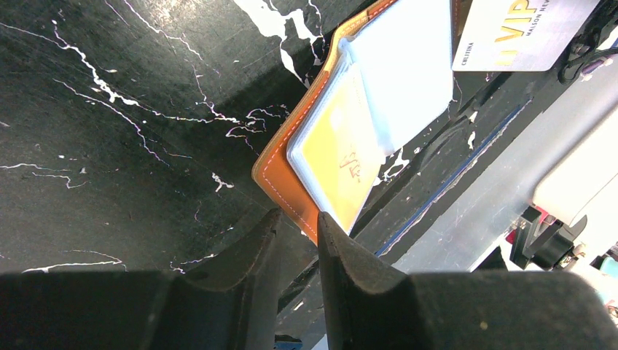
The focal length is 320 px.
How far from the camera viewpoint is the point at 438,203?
354 millimetres

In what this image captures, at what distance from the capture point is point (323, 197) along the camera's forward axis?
0.509 ft

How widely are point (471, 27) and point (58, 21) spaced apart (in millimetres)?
193

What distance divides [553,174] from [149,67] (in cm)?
70.8

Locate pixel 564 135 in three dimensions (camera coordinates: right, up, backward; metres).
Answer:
(0.432, 0.070, -0.515)

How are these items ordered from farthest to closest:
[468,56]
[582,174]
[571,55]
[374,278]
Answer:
[582,174], [571,55], [468,56], [374,278]

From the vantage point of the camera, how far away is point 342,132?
0.507 ft

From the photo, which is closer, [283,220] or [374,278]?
[374,278]

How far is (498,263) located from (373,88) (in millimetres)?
1085

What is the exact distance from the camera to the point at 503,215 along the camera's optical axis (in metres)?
0.594

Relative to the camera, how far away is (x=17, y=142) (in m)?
0.105

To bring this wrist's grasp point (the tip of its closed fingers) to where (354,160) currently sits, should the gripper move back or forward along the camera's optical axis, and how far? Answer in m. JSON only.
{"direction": "forward", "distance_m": 0.024}

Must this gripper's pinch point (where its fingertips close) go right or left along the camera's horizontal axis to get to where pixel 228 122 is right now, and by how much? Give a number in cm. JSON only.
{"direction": "left", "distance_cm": 3.2}

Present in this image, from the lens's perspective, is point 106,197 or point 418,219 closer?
point 106,197

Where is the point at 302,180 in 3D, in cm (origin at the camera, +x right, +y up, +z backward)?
(-0.1, -0.1, -14.0)

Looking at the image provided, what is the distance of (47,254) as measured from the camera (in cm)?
13.2

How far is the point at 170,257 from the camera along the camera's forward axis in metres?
0.174

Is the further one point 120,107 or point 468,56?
point 468,56

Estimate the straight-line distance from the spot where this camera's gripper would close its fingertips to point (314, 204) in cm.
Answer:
1.1

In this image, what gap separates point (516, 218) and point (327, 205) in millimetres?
689

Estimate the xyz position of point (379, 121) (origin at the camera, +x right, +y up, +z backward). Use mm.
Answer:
(45, 34, -188)

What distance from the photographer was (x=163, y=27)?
0.110m

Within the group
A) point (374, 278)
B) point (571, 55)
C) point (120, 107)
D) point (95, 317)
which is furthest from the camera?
point (571, 55)

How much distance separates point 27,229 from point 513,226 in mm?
817

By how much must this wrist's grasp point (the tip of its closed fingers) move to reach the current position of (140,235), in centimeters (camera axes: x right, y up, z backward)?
(-7.8, -1.0, -0.4)

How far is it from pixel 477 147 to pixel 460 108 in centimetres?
8.9

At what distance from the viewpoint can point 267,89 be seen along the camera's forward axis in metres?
0.148
